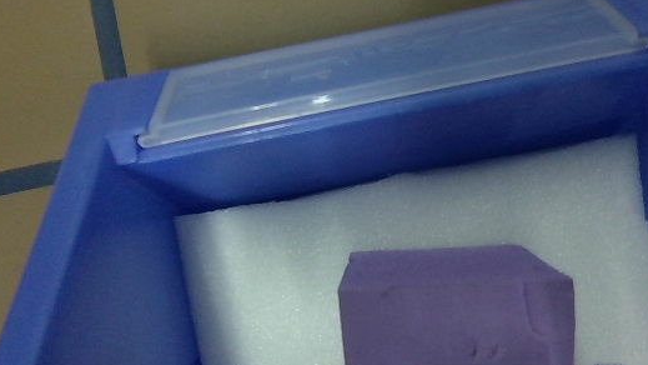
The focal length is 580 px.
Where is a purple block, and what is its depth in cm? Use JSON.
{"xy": [457, 335], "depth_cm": 14.6}
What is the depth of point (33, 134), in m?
0.243
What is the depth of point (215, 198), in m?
0.205
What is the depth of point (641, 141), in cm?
20.1
